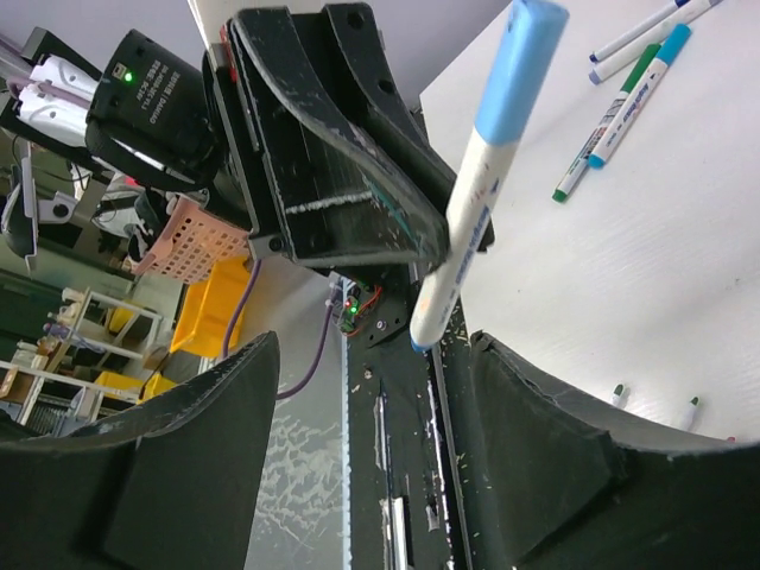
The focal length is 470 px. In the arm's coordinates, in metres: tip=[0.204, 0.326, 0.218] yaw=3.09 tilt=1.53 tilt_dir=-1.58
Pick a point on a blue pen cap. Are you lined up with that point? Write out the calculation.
Blue pen cap: pixel (537, 20)
Where the gripper would land if it went straight down: (642, 460)
Offset right in the picture ~ 0.087 m (as if seen from straight overhead; perspective puts the point's pixel left of the landing spot)
Offset up in the picture ~ 0.026 m
Picture right, in the arm's axes = (cos(yaw), sin(yaw)) = (cos(3.09), sin(3.09)) = (-0.999, 0.052)
Picture up, in the arm's axes = (-sin(yaw), cos(yaw)) = (-0.052, -0.999)
Move = offset right * picture right + offset up * picture up = 0.087 * (-0.999, 0.052) + 0.026 * (-0.052, -0.999) = (-0.088, -0.021) m
Goal = tip + move = (0.204, 0.326) + (-0.088, -0.021) = (0.116, 0.305) m
Length of the move = sqrt((-0.088)**2 + (-0.021)**2) = 0.090 m
Lined up (within 0.02 m)? 0.090 >= 0.02, so no
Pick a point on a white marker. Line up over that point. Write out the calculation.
White marker: pixel (639, 46)
Where the gripper would land if it went straight down: (642, 460)
Offset right in the picture ~ 0.102 m
Offset up in the picture ~ 0.307 m
Picture right, in the arm's axes = (cos(yaw), sin(yaw)) = (cos(3.09), sin(3.09)) = (-0.999, 0.052)
Picture up, in the arm's axes = (-sin(yaw), cos(yaw)) = (-0.052, -0.999)
Move = offset right * picture right + offset up * picture up = 0.102 * (-0.999, 0.052) + 0.307 * (-0.052, -0.999) = (-0.118, -0.301) m
Goal = tip + move = (0.204, 0.326) + (-0.118, -0.301) = (0.086, 0.025) m
Length of the move = sqrt((-0.118)**2 + (-0.301)**2) = 0.323 m
Lined up before the move (within 0.02 m)? 0.323 >= 0.02, so no
